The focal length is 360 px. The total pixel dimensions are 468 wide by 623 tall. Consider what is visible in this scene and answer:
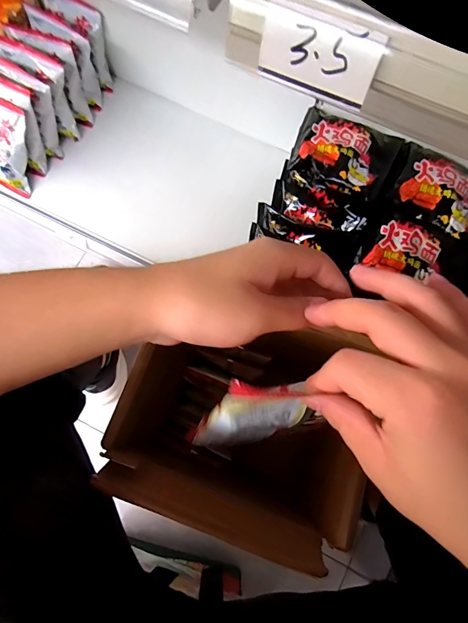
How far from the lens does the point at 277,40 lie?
0.737 feet

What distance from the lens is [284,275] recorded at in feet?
0.796

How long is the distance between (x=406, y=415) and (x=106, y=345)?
0.577ft

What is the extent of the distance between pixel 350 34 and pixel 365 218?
1.356ft

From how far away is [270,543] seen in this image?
1.184ft

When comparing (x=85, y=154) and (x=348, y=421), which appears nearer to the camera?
(x=348, y=421)

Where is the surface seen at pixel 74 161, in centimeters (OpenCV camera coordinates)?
(-33.1, -30.7, 79.5)

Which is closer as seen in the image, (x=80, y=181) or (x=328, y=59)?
(x=328, y=59)

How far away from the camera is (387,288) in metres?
0.213

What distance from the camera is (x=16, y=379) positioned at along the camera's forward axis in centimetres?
22.1

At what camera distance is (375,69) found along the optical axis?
213 millimetres

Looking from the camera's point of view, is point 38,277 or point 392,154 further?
point 392,154

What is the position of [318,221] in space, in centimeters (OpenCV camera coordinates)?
(14.2, -14.7, 61.5)

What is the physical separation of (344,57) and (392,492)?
0.238 m

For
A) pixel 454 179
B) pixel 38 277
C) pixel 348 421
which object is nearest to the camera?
pixel 348 421

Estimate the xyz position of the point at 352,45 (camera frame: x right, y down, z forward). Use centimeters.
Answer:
(6.5, -14.5, 21.2)

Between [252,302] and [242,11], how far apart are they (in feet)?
0.552

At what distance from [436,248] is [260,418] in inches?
18.19

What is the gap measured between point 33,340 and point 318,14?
23.7 centimetres

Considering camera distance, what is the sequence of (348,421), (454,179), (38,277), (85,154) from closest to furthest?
(348,421) < (38,277) < (454,179) < (85,154)

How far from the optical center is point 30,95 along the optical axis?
66.0cm

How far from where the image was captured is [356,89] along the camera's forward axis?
223mm

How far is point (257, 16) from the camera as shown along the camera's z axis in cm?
22.4
